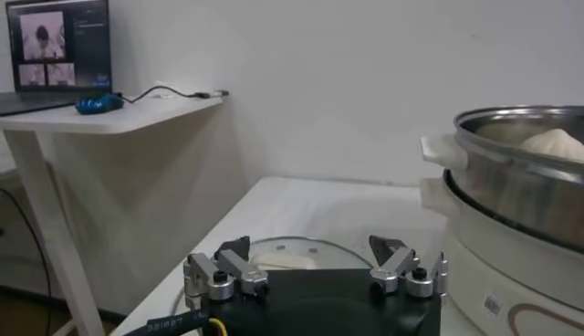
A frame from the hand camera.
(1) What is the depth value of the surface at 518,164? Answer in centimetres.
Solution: Around 25 cm.
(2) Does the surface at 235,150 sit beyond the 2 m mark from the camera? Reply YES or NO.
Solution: NO.
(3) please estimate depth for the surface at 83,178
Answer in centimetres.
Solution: Around 102 cm.
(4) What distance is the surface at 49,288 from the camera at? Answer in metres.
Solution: Around 1.26 m.
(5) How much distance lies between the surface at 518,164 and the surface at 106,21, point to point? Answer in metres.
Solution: Around 0.92 m.
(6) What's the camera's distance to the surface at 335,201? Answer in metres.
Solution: Around 0.65 m.
